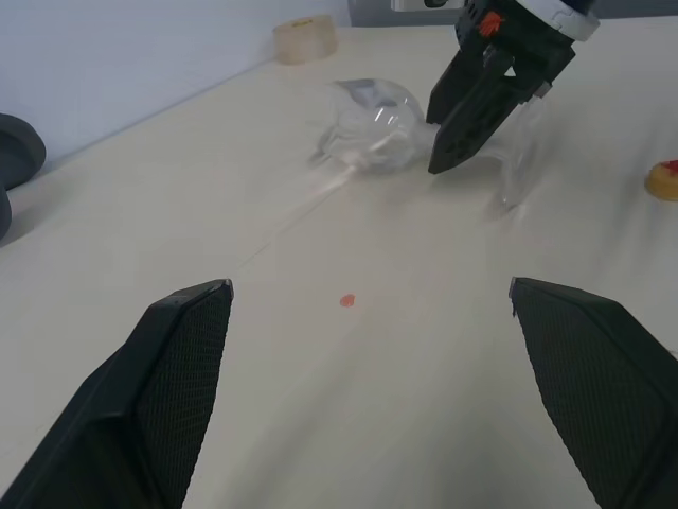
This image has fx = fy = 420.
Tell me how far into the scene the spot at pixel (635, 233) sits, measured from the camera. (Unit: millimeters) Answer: In this image, the depth of the spot at pixel (635, 233) is roughly 240 mm.
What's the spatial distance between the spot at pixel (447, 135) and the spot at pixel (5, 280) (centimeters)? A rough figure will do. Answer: The spot at pixel (5, 280) lies at a distance from the spot at pixel (447, 135) of about 35 cm.
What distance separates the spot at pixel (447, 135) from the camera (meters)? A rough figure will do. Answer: From the lens, the spot at pixel (447, 135) is about 0.26 m away.
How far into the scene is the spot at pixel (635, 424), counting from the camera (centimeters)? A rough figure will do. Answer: From where the picture was taken, the spot at pixel (635, 424) is about 6 cm away.
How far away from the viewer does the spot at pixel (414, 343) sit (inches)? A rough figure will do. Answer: The depth of the spot at pixel (414, 343) is 8 in.
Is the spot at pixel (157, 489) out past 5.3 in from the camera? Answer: no
